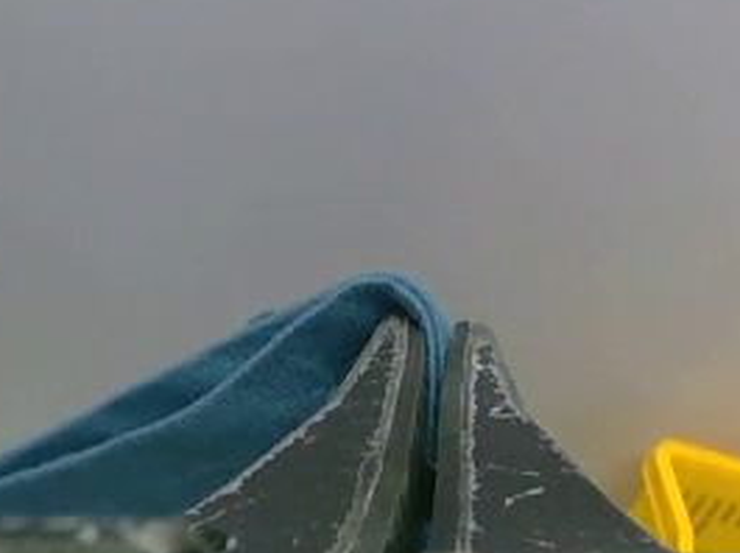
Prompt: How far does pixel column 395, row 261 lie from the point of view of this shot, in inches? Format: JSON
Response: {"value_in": 26.9}

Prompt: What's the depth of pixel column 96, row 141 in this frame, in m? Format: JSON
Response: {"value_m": 0.600}

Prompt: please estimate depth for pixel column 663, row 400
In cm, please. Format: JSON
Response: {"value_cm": 80.5}

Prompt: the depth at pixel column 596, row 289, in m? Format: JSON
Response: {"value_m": 0.719}

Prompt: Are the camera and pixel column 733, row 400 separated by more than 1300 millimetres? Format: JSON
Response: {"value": false}

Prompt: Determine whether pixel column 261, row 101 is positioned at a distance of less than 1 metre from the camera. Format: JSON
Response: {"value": true}

